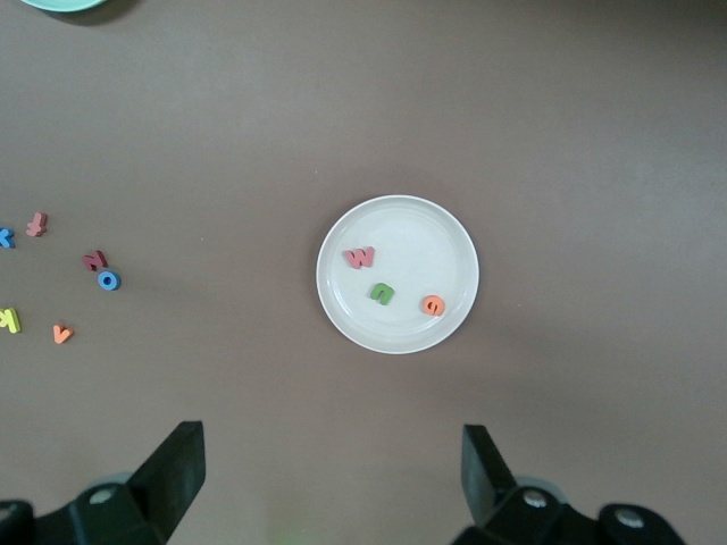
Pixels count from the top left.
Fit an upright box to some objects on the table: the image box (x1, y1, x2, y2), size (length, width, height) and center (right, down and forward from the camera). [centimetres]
- white plate: [316, 195, 479, 354], [19.4, 19.3, 1.8], [4.1, 0.4, 55.1] cm

